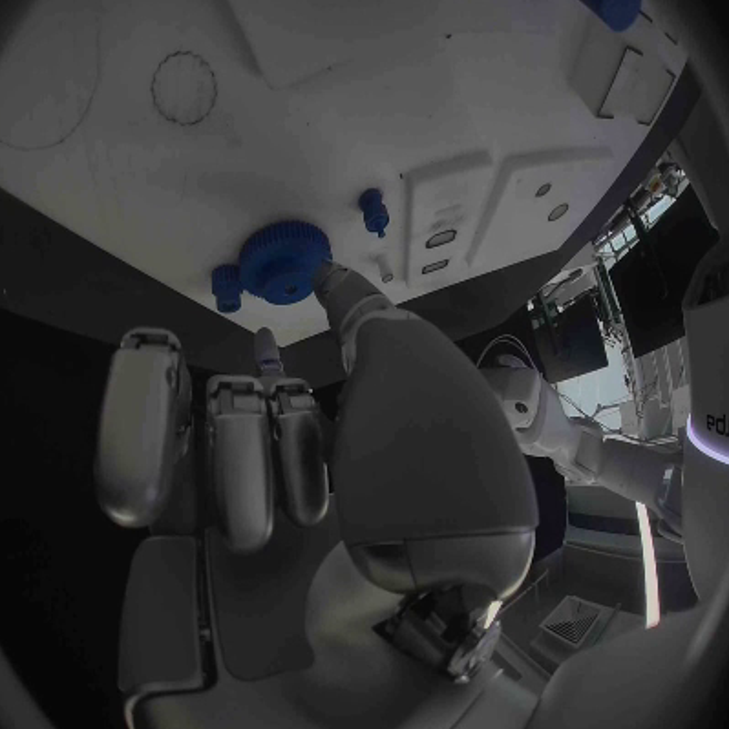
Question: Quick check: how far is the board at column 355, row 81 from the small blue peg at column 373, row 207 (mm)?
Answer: Roughly 57 millimetres

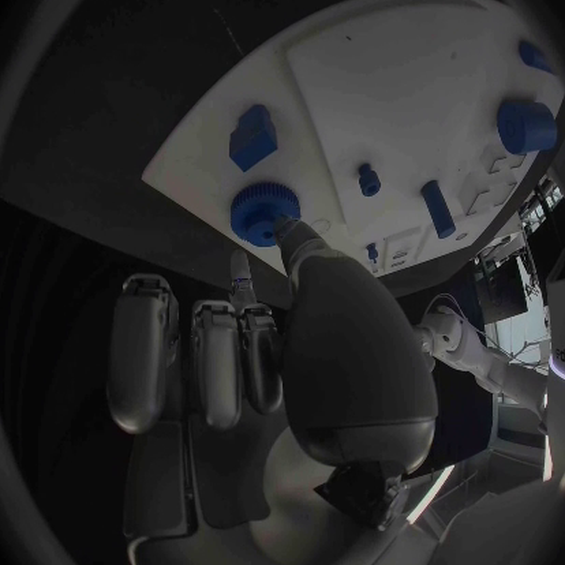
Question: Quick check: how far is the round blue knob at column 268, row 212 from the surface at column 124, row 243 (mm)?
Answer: Roughly 172 millimetres

